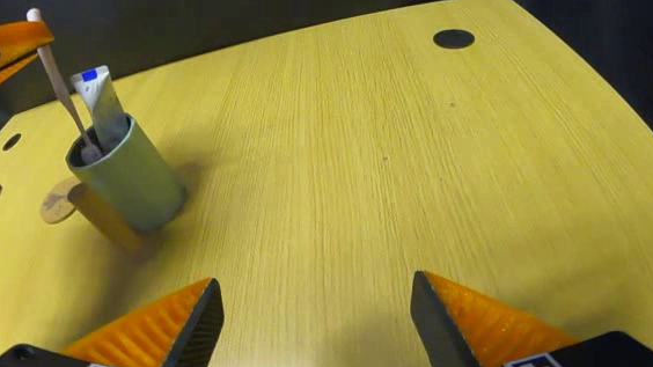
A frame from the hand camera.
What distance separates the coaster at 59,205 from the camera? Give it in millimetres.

385

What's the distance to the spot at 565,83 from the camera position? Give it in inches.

12.8

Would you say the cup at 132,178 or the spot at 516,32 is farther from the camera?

spot at 516,32

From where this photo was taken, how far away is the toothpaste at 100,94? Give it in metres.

0.259

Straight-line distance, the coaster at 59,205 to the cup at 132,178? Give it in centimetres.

20.3

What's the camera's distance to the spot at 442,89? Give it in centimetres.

37.2

